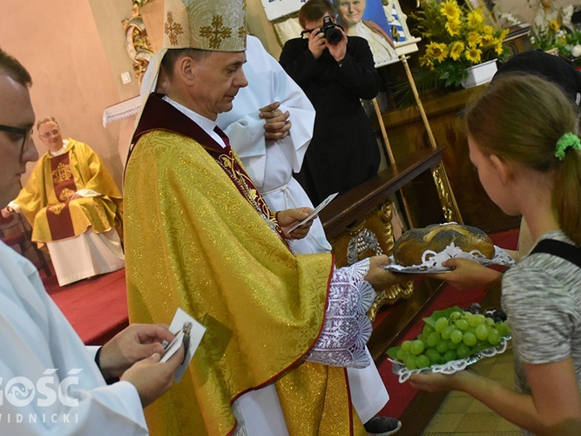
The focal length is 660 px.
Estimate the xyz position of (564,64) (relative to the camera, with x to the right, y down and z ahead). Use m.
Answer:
(1.04, -0.58, 2.51)

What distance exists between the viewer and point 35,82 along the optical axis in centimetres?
837

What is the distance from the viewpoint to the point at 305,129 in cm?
287

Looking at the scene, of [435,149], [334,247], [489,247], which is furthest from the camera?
[435,149]

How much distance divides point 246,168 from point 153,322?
896 mm

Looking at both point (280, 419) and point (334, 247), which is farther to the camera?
point (334, 247)

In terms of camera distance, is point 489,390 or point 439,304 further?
point 439,304

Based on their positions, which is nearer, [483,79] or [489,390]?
[489,390]

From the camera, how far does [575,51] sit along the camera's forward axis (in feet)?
19.9

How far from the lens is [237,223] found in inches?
81.7

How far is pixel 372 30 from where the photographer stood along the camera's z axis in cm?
574

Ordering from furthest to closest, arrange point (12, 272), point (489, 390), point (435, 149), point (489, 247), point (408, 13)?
point (408, 13), point (435, 149), point (489, 247), point (489, 390), point (12, 272)

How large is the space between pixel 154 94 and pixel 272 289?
0.80m

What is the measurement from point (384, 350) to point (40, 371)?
3.05 metres

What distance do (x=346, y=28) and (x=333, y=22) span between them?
1418 millimetres

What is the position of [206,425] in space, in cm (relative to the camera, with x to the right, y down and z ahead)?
(-26, 65, 205)

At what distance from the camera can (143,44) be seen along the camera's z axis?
7.22 m

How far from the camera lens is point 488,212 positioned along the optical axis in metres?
6.13

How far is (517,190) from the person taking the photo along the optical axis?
4.88 ft

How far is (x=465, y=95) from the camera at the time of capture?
595 centimetres

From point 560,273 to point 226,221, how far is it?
1.04 metres

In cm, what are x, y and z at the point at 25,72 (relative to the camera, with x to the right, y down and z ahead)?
(-58, -32, 143)

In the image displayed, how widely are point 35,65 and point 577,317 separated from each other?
8282mm
